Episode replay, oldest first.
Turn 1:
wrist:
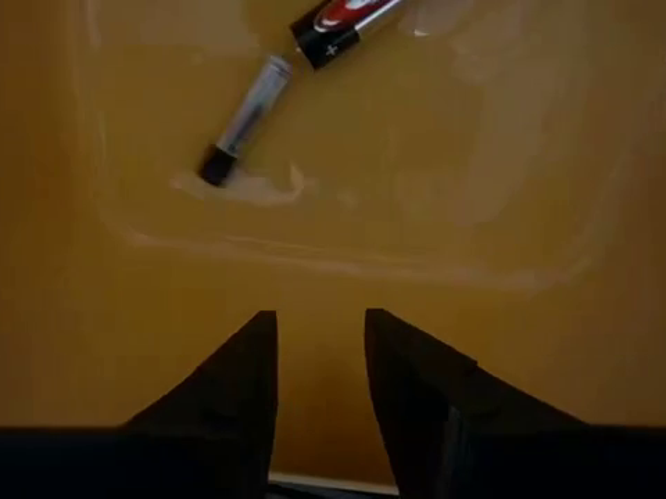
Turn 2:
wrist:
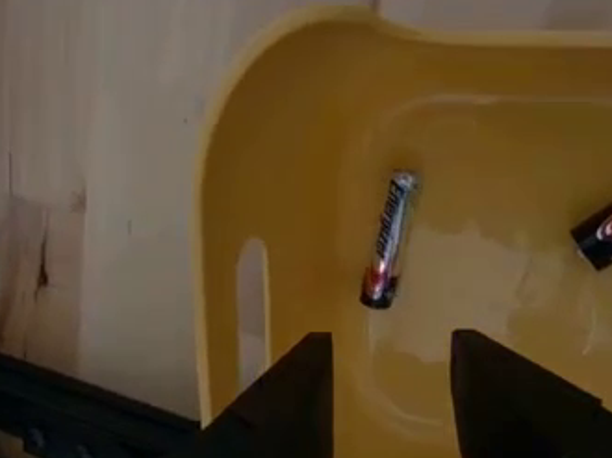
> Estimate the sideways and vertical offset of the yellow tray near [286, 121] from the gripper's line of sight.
Left by 0.020 meters, then up by 0.037 meters.
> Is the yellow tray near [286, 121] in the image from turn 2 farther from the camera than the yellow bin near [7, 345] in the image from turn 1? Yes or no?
Yes.
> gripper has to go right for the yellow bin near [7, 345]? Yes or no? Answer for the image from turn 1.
No.
